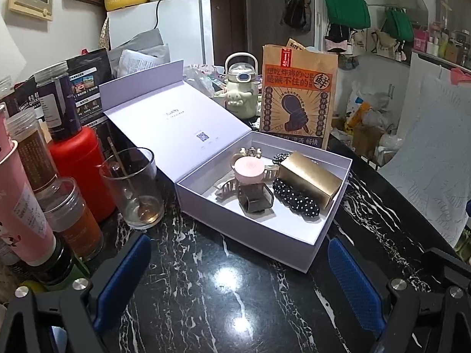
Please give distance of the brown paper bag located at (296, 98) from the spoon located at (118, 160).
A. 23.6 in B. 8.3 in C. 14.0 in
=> C
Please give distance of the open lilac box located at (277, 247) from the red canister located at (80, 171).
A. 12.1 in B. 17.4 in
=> A
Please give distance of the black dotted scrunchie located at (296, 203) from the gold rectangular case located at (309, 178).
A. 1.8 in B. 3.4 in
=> A
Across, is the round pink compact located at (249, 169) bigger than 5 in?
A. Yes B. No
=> B
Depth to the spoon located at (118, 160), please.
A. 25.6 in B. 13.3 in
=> B
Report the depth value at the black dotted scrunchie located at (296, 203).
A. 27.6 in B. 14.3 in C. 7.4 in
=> B
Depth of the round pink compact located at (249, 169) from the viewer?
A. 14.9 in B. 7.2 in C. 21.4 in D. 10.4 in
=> A
